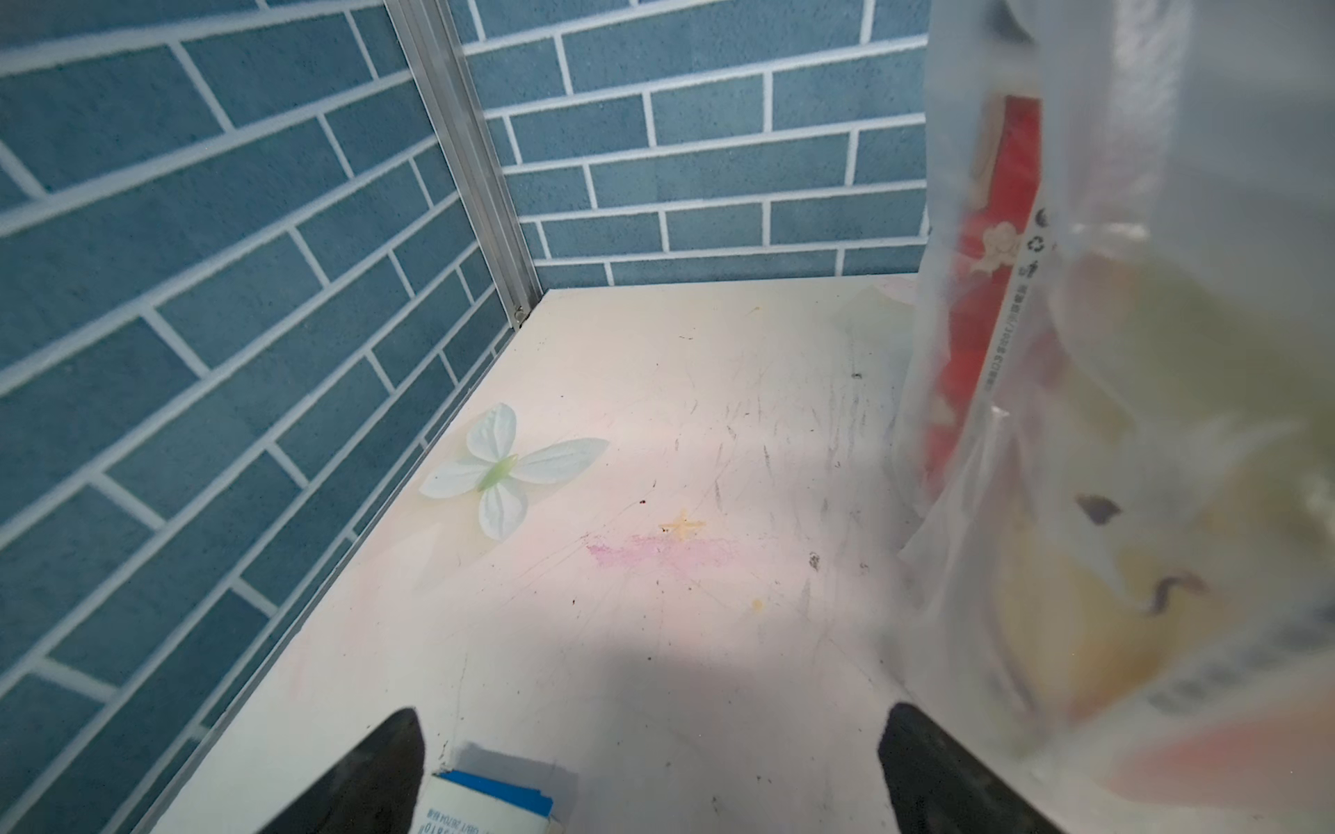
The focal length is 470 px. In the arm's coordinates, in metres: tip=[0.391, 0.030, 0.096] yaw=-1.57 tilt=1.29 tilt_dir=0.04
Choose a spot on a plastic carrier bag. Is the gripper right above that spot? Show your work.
Plastic carrier bag: at (1114, 427)
Spot straight below the gripper: (690, 817)
Gap right in the picture ≈ 0.090 m
Gap up in the picture ≈ 0.029 m
Picture right, in the arm's axes = (cos(yaw), sin(yaw)) = (cos(-1.57), sin(-1.57)) = (0.001, -1.000)
Picture up, in the arm's axes = (-sin(yaw), cos(yaw)) = (1.000, 0.001)
Move = gap right × picture right + gap up × picture up = 0.090 × (0.001, -1.000) + 0.029 × (1.000, 0.001) = (0.029, -0.090) m
Goal = tip + move = (0.391, 0.030) + (0.029, -0.090) = (0.420, -0.060) m
Length of the move = √(0.029² + (-0.090)²) = 0.095 m
Lined up (within 0.02 m)? 0.095 ≥ 0.02, so no
